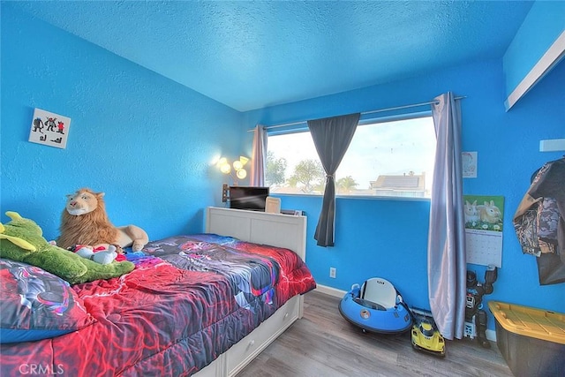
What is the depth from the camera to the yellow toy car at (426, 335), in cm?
172.0
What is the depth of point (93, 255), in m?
1.415
